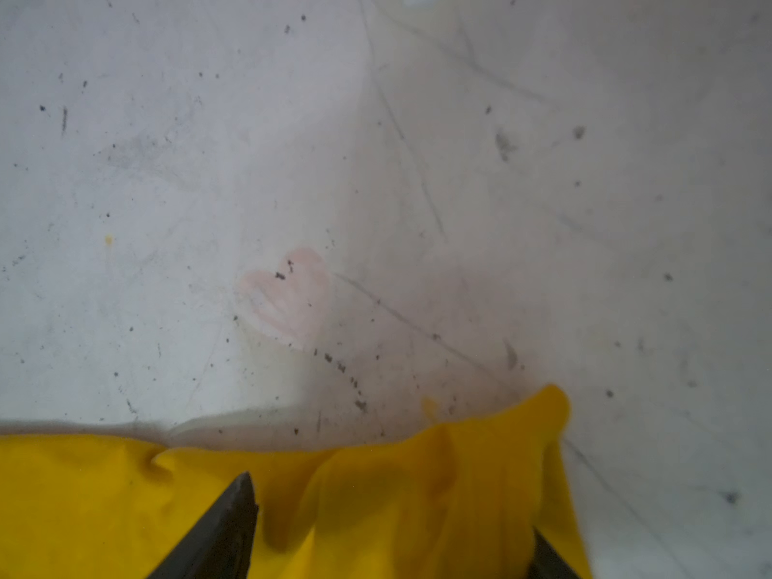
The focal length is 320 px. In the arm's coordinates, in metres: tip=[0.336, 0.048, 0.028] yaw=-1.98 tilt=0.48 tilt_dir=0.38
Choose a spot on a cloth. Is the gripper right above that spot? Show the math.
Cloth: pixel (86, 479)
Spot straight below the gripper: (358, 492)
Error right in the picture ≈ -0.134 m
Error up in the picture ≈ -0.029 m, ignoring height (the point only appears above the landing spot because of the viewpoint)
Picture right, in the arm's axes = (cos(yaw), sin(yaw)) = (cos(-1.98), sin(-1.98)) = (-0.398, -0.917)
Picture up, in the arm's axes = (-sin(yaw), cos(yaw)) = (0.917, -0.398)
Move = error right * picture right + error up * picture up = -0.134 * (-0.398, -0.917) + (-0.029) * (0.917, -0.398) = (0.027, 0.134) m
New position = tip + move = (0.336, 0.048) + (0.027, 0.134) = (0.363, 0.182) m
Length of the move = sqrt(0.027^2 + 0.134^2) = 0.137 m
Lined up (within 0.02 m)? 0.137 >= 0.02, so no
